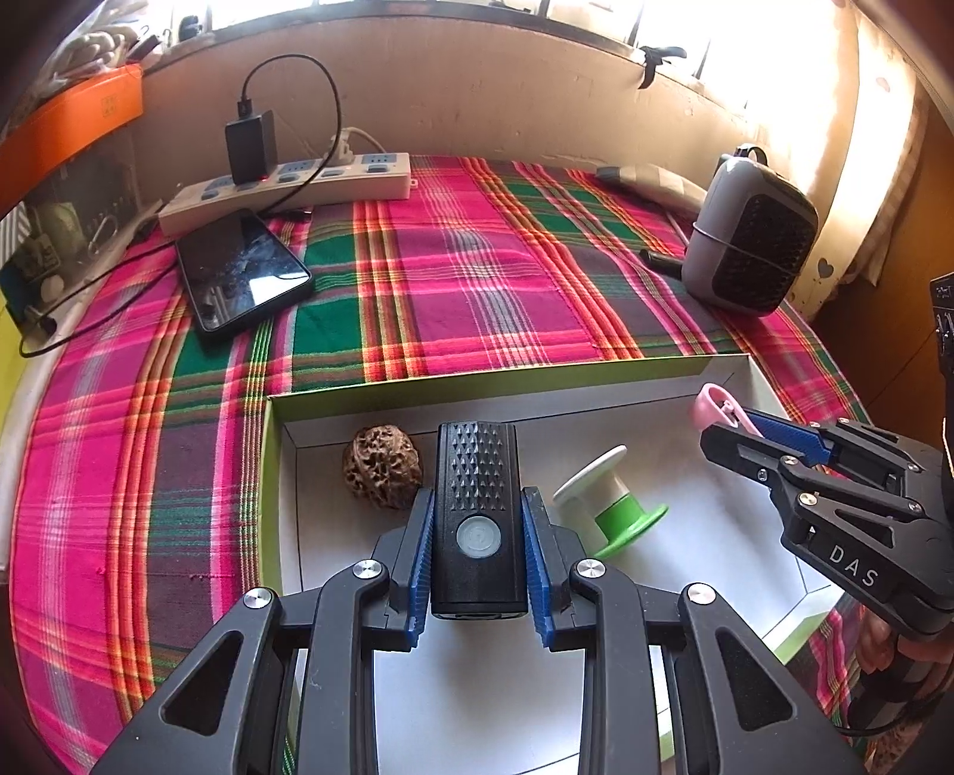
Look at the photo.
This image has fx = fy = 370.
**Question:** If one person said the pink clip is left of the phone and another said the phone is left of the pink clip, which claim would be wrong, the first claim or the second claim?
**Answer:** the first claim

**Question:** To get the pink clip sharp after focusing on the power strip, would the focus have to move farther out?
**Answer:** no

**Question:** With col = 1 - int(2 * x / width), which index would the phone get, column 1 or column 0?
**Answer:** column 1

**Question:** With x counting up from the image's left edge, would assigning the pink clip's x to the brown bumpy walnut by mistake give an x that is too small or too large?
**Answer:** too large

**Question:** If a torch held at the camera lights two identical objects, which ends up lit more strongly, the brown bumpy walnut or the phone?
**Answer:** the brown bumpy walnut

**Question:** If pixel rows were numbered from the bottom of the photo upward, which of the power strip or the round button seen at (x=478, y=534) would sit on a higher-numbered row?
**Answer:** the power strip

